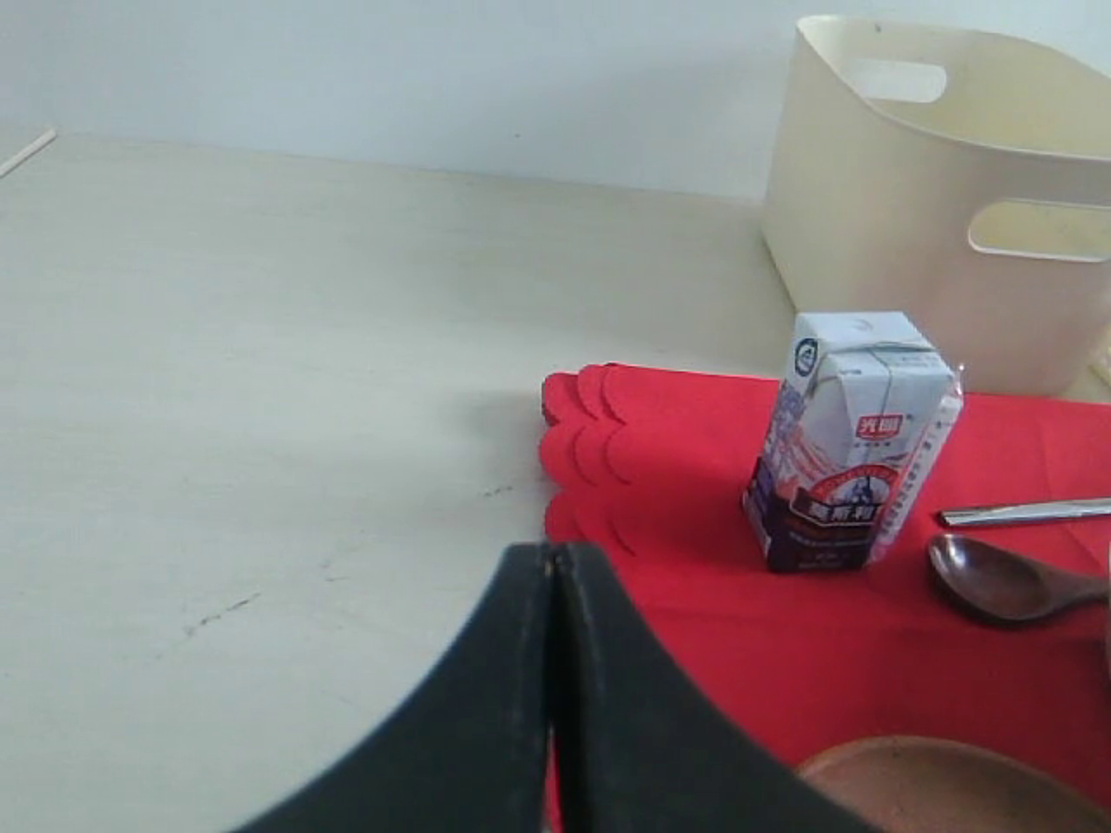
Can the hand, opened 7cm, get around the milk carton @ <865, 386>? Yes.
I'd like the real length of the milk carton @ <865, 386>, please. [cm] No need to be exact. Approximately 11cm.
